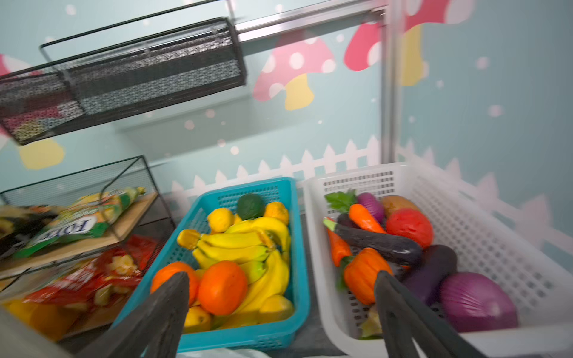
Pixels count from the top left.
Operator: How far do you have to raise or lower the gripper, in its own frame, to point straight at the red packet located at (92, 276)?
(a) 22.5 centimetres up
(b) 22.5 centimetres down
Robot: b
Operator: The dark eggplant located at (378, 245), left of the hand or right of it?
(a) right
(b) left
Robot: a
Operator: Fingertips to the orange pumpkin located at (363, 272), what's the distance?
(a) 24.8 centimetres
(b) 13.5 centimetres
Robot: a
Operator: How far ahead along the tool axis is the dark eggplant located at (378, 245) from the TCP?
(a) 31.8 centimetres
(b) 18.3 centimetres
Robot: b
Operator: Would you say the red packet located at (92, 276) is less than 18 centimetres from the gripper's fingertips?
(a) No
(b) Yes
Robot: a
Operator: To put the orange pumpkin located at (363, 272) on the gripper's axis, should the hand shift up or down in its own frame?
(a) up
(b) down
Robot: b
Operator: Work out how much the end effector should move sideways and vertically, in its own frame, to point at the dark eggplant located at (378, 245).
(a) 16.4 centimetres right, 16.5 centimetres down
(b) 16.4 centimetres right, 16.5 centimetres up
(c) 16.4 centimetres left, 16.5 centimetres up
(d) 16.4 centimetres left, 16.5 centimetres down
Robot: a
